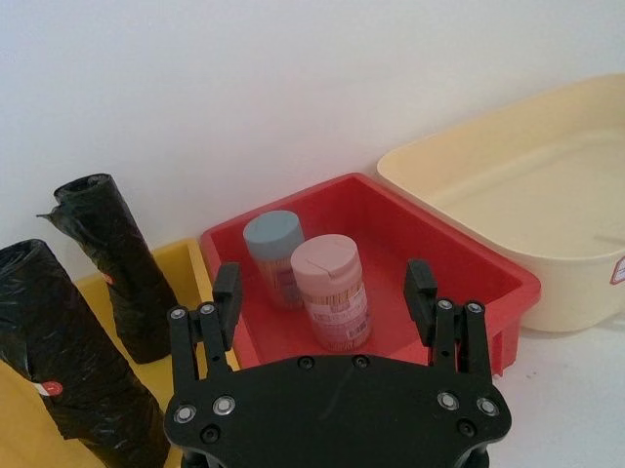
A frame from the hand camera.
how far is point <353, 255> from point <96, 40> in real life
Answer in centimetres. 25.4
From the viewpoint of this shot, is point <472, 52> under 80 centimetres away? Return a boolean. true
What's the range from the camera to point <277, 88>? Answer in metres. 0.364
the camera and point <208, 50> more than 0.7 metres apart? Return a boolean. false
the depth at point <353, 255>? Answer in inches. 10.7
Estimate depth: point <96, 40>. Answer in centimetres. 29.0
